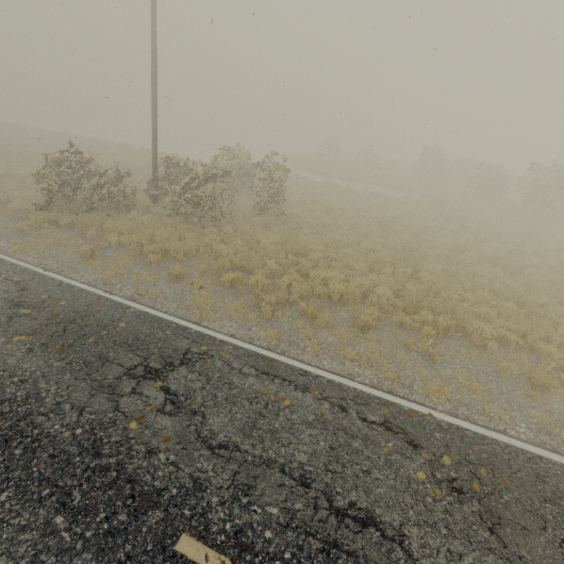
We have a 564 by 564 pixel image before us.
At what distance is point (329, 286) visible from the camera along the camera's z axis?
928 centimetres

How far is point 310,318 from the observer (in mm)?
8475

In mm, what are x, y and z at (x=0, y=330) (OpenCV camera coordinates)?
(-6127, 1058, 6592)

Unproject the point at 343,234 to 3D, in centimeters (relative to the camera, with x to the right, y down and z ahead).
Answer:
(300, -230, 1460)

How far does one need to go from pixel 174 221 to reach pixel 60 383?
346 inches

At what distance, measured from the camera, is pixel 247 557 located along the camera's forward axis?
3.65 metres

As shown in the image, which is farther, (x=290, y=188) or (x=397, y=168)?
(x=397, y=168)

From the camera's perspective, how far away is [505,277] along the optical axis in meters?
11.8

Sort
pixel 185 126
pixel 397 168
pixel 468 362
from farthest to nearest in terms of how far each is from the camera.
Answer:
pixel 185 126
pixel 397 168
pixel 468 362

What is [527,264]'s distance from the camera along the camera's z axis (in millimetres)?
12823

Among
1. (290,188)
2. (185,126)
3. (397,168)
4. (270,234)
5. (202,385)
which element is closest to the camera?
(202,385)

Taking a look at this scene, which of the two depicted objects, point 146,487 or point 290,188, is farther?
point 290,188

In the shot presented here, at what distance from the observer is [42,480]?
4.17m

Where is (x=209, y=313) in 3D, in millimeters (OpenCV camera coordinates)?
(-1901, 834, 7979)

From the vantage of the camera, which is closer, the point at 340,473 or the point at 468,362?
the point at 340,473

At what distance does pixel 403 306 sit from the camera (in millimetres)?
9216

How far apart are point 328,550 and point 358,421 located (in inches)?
82.2

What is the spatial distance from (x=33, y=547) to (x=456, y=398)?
7.31m

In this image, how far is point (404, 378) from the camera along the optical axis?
6.82 metres

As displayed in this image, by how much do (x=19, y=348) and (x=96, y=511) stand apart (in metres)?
4.08

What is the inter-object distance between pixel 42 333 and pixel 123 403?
9.73ft
